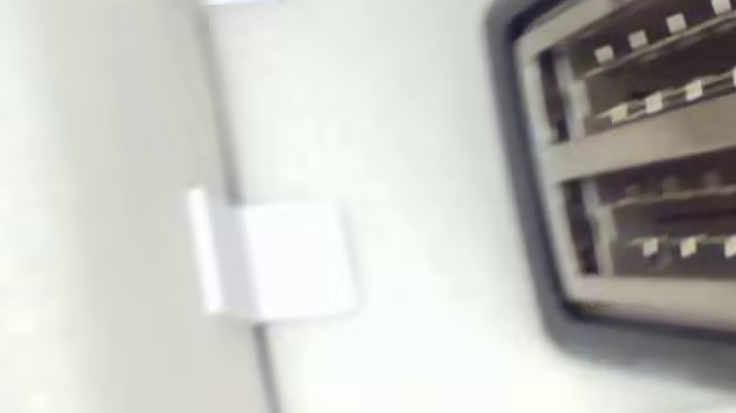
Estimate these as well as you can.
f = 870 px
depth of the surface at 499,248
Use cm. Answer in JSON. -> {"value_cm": 50.9}
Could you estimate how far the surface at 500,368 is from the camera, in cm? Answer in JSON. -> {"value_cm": 48.5}
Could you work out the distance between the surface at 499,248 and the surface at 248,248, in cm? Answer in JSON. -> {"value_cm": 14.5}
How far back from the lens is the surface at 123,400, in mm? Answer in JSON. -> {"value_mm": 348}
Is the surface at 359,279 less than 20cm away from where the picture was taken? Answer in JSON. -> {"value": false}
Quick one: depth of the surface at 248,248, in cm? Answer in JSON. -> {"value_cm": 47.0}
